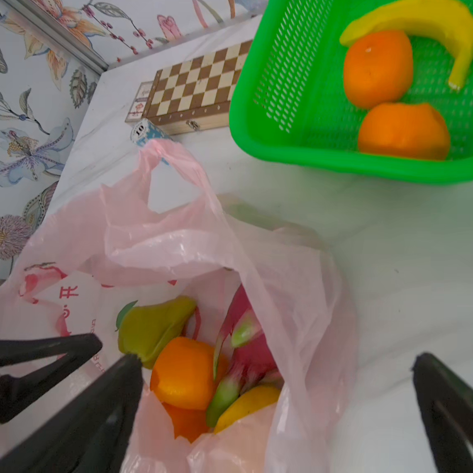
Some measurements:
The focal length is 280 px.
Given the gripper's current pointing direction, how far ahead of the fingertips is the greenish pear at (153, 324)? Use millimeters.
163 mm
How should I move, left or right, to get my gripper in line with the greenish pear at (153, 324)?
left
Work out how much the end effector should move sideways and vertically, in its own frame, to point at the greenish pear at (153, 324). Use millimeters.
left by 131 mm and down by 157 mm
